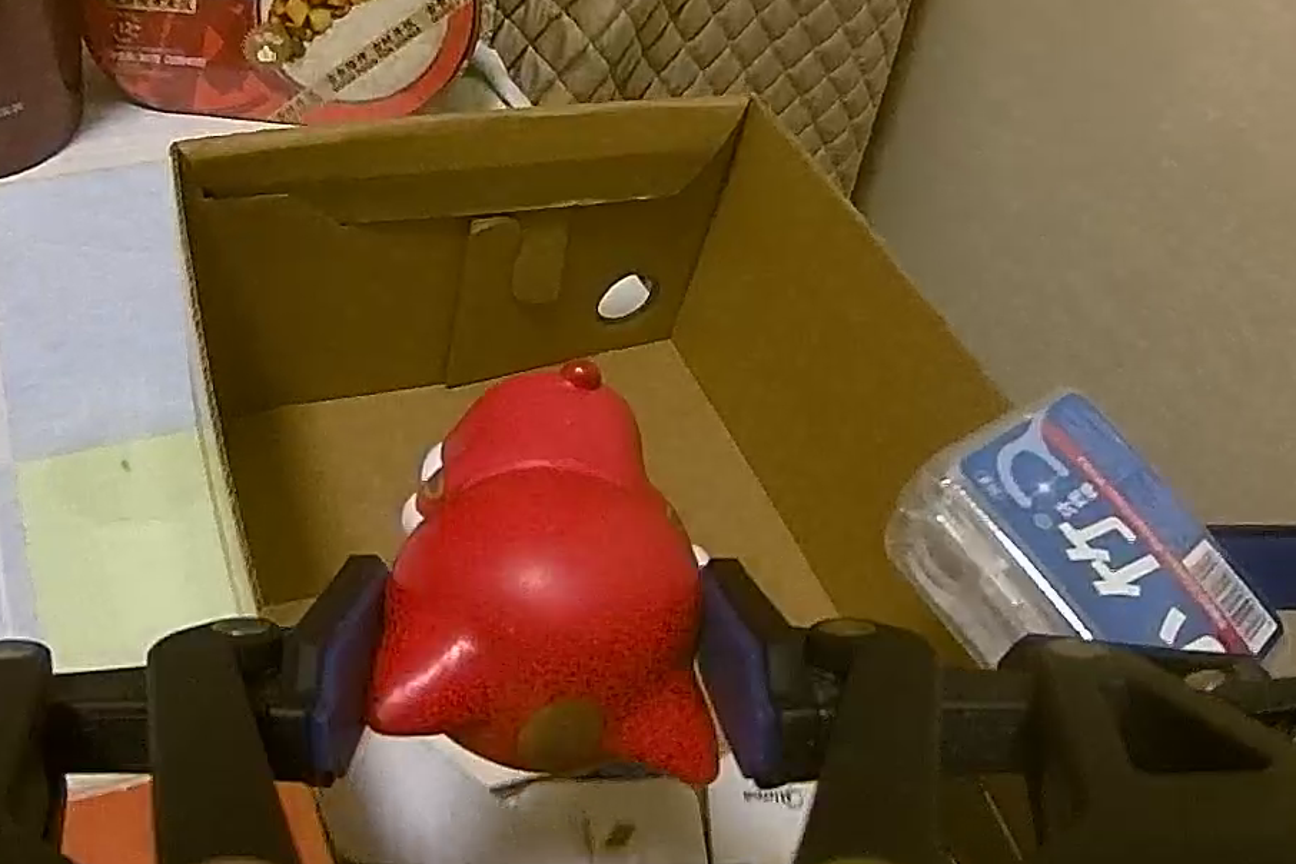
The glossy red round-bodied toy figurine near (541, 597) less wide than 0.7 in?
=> no
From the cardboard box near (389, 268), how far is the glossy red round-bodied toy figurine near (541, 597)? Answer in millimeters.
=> 259 mm
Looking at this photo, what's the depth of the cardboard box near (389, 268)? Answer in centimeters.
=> 38 cm
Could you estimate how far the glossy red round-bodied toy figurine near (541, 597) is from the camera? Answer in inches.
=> 5 in
